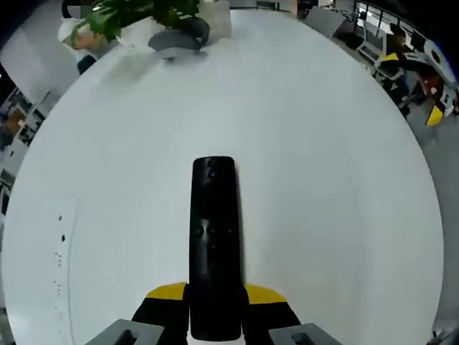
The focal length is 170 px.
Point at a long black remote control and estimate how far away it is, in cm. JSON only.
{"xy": [217, 290], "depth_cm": 10.2}
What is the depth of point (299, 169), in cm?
15.8
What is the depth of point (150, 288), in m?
0.139
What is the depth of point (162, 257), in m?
0.148
